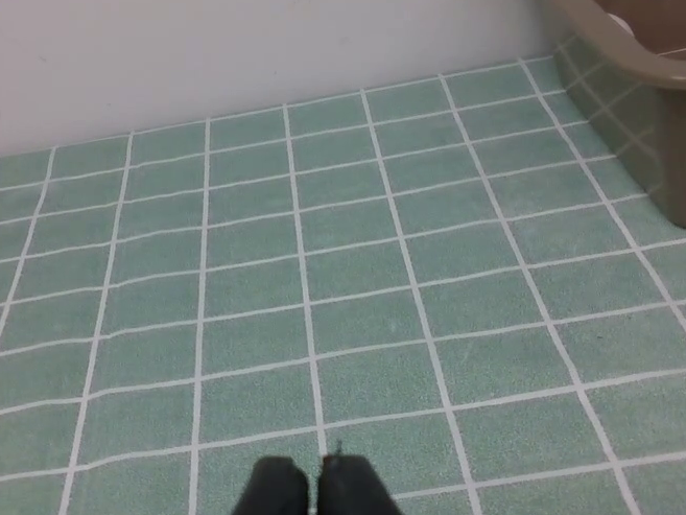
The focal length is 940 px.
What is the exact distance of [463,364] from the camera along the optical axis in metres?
0.364

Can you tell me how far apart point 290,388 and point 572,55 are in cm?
23.5

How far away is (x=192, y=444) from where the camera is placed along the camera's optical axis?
0.347 m

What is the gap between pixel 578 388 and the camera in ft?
1.135

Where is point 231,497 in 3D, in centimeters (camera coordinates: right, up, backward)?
(-3.9, -8.3, -32.3)

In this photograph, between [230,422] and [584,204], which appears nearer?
[230,422]

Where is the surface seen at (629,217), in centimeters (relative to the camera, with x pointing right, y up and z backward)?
(12.7, 1.7, -43.0)

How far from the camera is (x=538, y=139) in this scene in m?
0.500

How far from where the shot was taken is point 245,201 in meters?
0.488

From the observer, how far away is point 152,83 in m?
0.566

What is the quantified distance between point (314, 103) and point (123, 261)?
0.174 m

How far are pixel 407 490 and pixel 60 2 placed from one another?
1.177 ft

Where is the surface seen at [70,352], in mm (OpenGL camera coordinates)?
(-118, -41, -403)

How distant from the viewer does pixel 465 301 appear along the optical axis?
39.6 centimetres

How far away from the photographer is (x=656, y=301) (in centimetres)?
38.0

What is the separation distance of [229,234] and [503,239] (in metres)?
0.133

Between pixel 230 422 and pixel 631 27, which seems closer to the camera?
pixel 230 422

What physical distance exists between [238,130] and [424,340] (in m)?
0.228

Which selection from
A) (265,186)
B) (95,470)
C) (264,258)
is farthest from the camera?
(265,186)

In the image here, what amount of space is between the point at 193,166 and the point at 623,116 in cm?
23.1

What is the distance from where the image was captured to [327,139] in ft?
1.746

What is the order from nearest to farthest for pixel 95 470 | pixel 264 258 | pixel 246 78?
pixel 95 470 → pixel 264 258 → pixel 246 78

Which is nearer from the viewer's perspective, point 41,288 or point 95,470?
point 95,470
